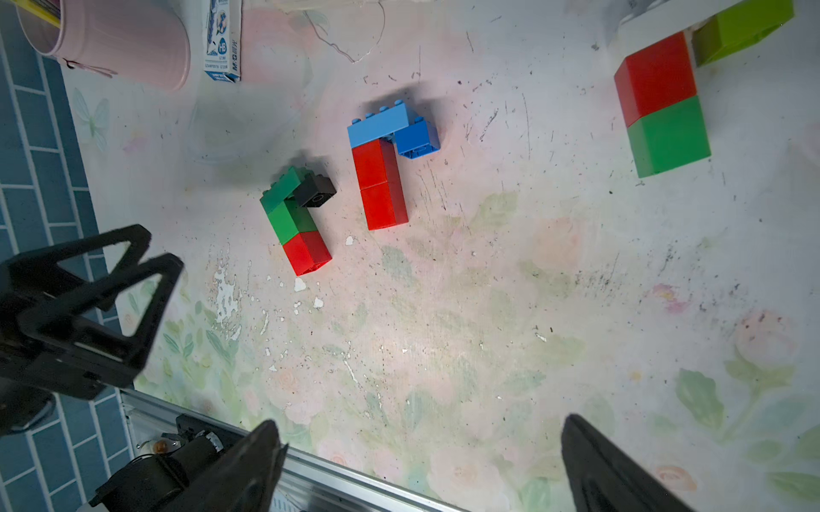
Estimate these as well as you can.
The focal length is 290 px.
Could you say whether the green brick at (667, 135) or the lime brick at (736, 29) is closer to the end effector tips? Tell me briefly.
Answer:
The green brick is closer.
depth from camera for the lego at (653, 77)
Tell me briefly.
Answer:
19.4 cm, roughly.
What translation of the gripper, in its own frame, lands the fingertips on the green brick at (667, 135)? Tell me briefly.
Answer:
It's 17.0 cm right, 7.4 cm up and 15.0 cm forward.
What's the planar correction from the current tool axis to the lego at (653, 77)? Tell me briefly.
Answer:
Move the gripper 15.8 cm right and 10.7 cm up.
